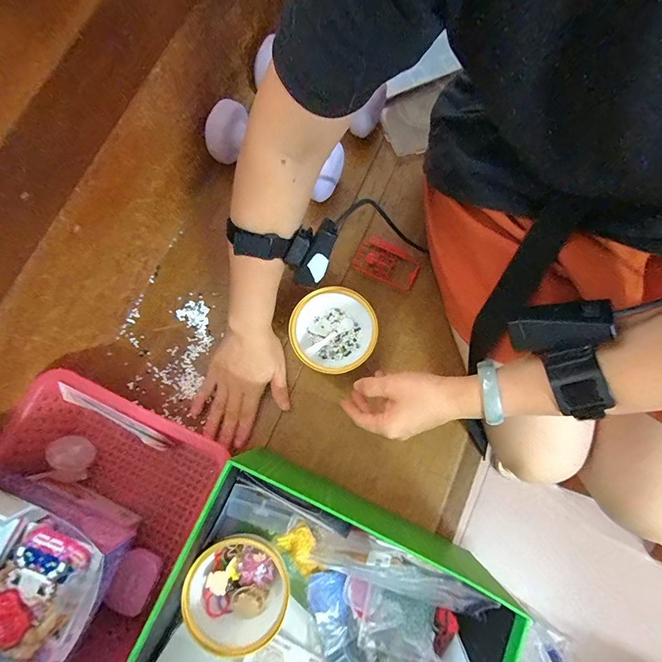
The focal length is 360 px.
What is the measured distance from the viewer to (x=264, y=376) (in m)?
0.434

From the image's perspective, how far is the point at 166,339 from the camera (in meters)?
0.471

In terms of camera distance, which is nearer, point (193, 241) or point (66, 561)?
point (66, 561)

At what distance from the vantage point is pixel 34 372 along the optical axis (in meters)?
0.391

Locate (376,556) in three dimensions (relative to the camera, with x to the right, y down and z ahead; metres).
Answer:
(0.041, 0.203, 0.328)

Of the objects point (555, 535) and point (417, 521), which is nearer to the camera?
point (417, 521)

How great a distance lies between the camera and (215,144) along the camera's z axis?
46.0cm

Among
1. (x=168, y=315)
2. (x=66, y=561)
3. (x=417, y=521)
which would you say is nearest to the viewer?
(x=66, y=561)

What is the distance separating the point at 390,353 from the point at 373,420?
122 mm

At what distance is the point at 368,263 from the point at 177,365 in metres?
0.281

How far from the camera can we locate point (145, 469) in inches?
17.42

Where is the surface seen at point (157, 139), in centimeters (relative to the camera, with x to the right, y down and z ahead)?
(-20.1, -22.2, 42.1)

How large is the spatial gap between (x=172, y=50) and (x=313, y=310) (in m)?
0.324

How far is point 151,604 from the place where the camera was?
1.293ft

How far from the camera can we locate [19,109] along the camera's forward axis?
0.980 feet

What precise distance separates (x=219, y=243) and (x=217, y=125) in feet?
0.474

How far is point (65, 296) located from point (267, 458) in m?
0.288

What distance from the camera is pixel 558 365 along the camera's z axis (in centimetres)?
29.2

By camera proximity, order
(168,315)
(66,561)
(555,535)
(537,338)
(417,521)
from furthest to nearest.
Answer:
1. (555,535)
2. (168,315)
3. (417,521)
4. (66,561)
5. (537,338)

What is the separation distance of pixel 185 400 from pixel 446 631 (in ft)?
1.239

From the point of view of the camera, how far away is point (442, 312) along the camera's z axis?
1.540 ft

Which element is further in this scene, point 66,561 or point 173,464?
point 173,464

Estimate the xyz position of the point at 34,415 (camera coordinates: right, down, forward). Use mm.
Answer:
(-323, 91, 395)
